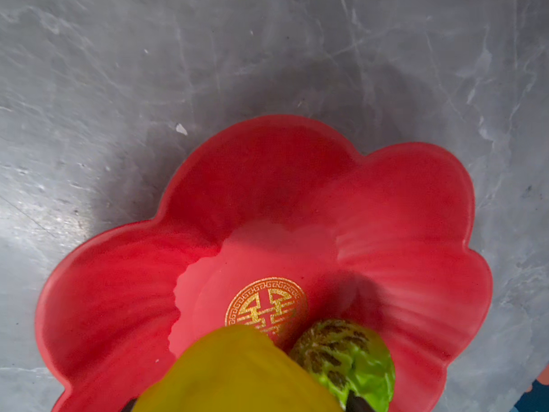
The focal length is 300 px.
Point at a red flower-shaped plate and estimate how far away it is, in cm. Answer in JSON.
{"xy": [294, 231], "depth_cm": 18.5}
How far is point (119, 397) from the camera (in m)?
0.177
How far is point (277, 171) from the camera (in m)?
0.138
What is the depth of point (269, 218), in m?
0.174
